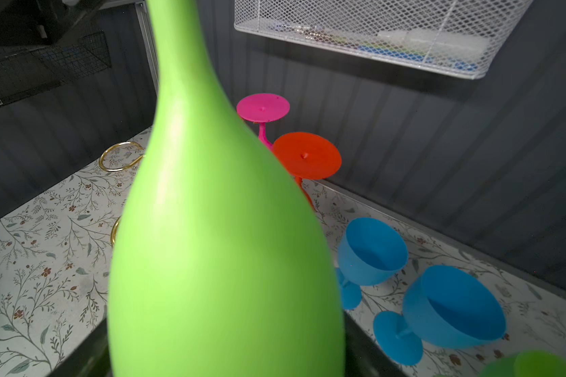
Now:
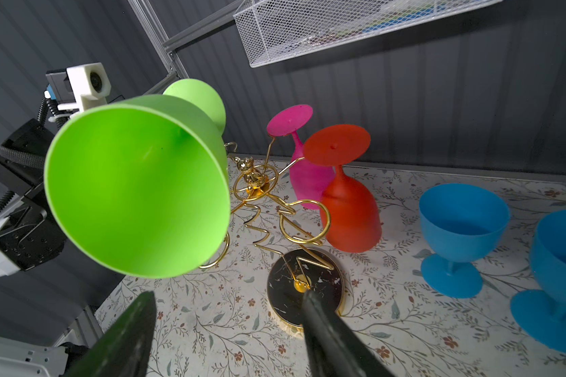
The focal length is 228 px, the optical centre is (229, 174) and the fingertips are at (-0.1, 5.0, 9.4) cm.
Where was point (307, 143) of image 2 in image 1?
[278, 141]
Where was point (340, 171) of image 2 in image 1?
[298, 181]
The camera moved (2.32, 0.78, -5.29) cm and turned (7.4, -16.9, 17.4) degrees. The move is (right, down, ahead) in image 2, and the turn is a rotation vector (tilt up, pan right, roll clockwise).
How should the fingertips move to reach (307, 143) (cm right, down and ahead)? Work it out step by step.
Match in image 1: (278, 141)
Lens distortion: small
With the camera's turn undone = (278, 141) rotated by (-7.4, 16.9, -17.4) degrees = (344, 143)
Disparity in x = 344 - 307 = 37 px
Pixels from centre = 344 - 229 = 115 px
Depth = (focal length × move right - pixels from centre × move ahead) / disparity = (228 × 2.32 - 115 × (-5.29)) / 37 = (528.96 - (-608.35)) / 37 = 1137.31 / 37 = 30.7 cm
Right of the camera ≈ 10.6 cm
Down from the camera ≈ -4.0 cm
Offset = (right, down, depth) - fingertips = (10.6, -4.0, 30.7) - (-0.1, 5.0, 9.4) = (10.7, -9.0, 21.3) cm
Would the fingertips close on that exact spot? no
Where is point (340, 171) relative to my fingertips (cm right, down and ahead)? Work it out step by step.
Match in image 1: (298, 181)
Lens distortion: small
With the camera's turn undone = (298, 181) rotated by (-7.4, 16.9, -17.4) degrees = (385, 178)
Disparity in x = 385 - 340 = 45 px
Pixels from centre = 385 - 229 = 156 px
Depth = (focal length × move right - pixels from centre × move ahead) / disparity = (228 × 2.32 - 156 × (-5.29)) / 45 = (528.96 - (-825.24)) / 45 = 1354.2 / 45 = 30.1 cm
Right of the camera = (x - centre x) × depth / focal length = (340 - 229) × 30.1 / 228 = 14.7 cm
Down from the camera = (y - centre y) × depth / focal length = (171 - 174) × 30.1 / 228 = -0.4 cm
Offset = (right, down, depth) - fingertips = (14.7, -0.4, 30.1) - (-0.1, 5.0, 9.4) = (14.8, -5.4, 20.7) cm
Would the fingertips close on that exact spot? no
